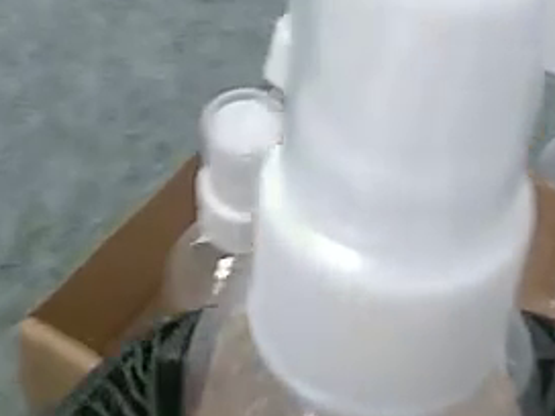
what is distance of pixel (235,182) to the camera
21.0 cm
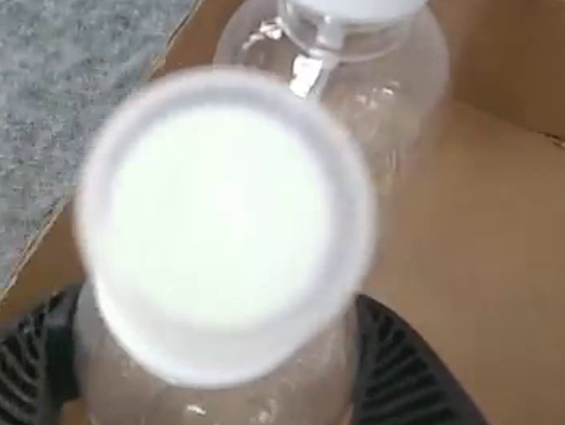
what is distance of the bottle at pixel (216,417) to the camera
10.8 cm
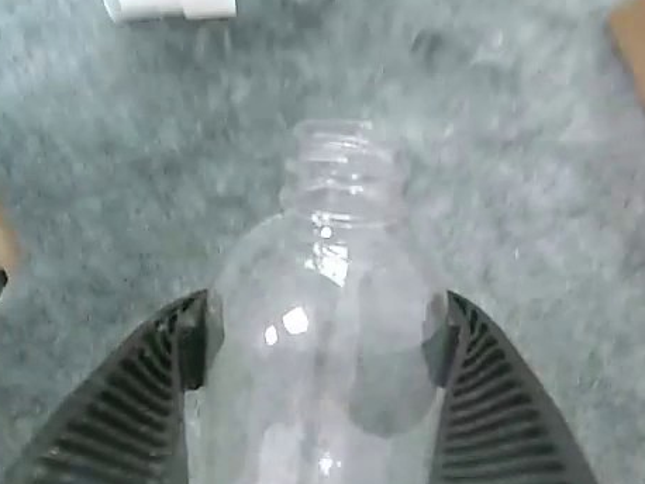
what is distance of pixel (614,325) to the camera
24.1 cm
